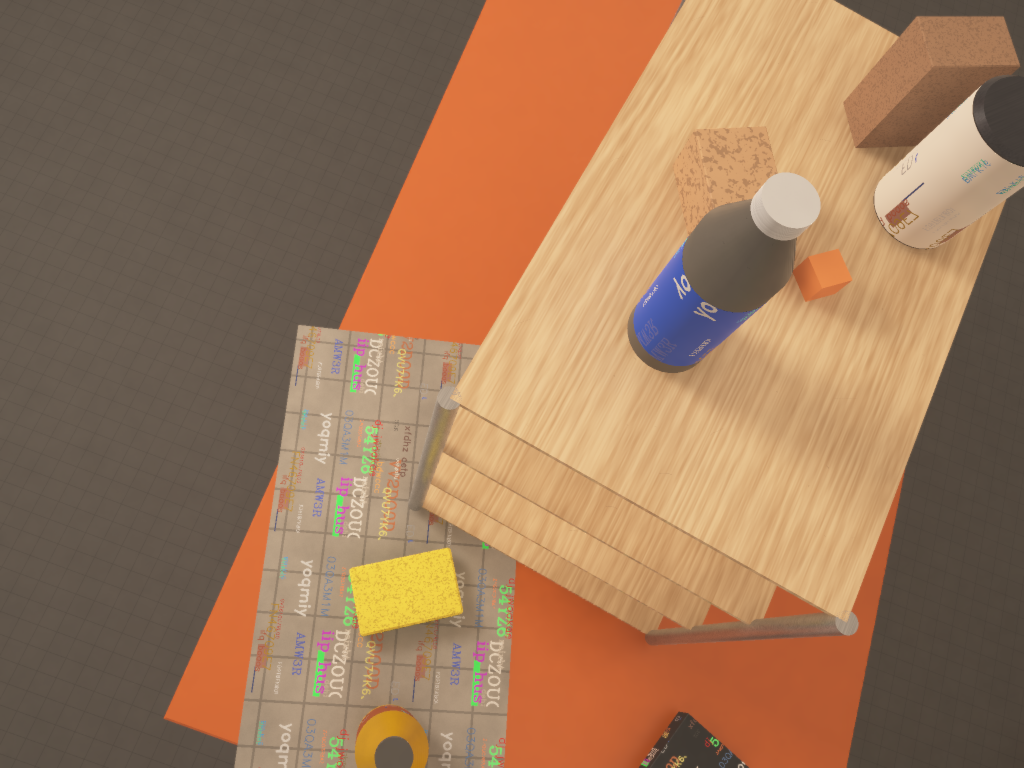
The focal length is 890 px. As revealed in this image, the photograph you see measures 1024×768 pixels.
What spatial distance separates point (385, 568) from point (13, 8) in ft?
5.461

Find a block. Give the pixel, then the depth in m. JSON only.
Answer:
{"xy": [822, 275], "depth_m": 0.605}

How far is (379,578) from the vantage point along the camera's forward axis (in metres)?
0.893

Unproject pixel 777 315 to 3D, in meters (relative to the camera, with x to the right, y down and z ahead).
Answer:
(0.184, -0.048, 0.618)

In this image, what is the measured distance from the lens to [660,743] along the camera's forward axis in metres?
0.899

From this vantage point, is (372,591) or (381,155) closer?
(372,591)

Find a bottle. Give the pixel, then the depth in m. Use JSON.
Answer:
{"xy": [390, 740], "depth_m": 0.697}

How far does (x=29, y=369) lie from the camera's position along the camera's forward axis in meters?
1.665

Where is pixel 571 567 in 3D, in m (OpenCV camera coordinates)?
(0.063, 0.195, 0.946)

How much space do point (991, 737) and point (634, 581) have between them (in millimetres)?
1345

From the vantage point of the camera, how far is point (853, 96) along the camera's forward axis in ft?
2.188

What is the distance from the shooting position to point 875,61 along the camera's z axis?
0.699 m

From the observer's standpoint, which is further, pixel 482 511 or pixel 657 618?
pixel 657 618

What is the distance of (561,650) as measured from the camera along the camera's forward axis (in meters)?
0.924

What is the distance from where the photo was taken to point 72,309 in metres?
1.710

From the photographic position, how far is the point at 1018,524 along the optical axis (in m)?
1.890

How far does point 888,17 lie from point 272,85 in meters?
1.530

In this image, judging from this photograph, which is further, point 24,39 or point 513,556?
point 24,39

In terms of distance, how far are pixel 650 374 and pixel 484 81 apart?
654mm
